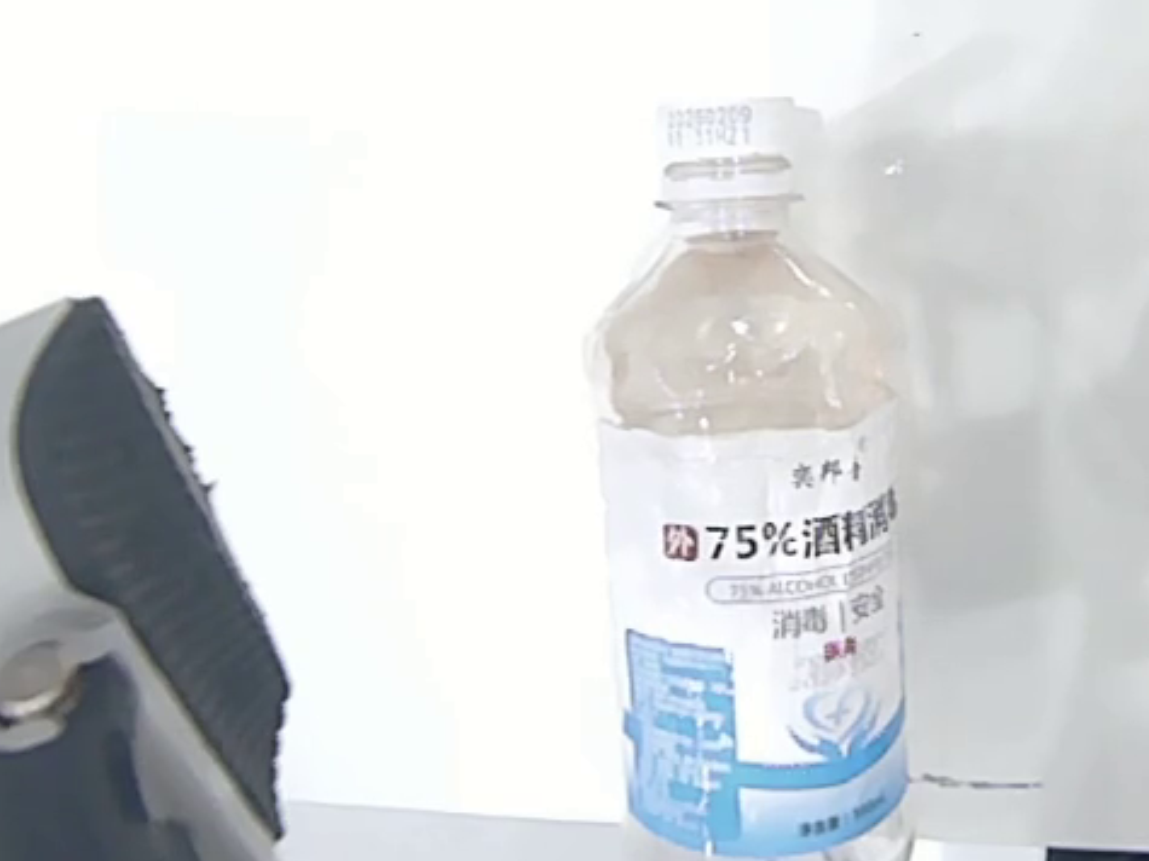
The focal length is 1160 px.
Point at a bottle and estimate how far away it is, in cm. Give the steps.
Position in the image: (746, 378)
Endpoints: (604, 537), (896, 515)
Apparent span = √((896 − 604)² + (537 − 515)²) = 293 px
True span ≈ 6.1 cm
Depth = focal length × true span ÷ apparent span = 1160 × 6.1 ÷ 293 = 24.2 cm
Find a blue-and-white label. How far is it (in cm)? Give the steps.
Position in the image: (758, 625)
Endpoints: (748, 437), (774, 855)
Apparent span = √((774 − 748)² + (855 − 437)²) = 419 px
True span ≈ 8.8 cm
Depth = focal length × true span ÷ apparent span = 1160 × 8.8 ÷ 419 = 24.4 cm
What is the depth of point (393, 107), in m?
0.278
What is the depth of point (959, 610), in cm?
29.4
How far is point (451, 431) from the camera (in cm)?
29.3
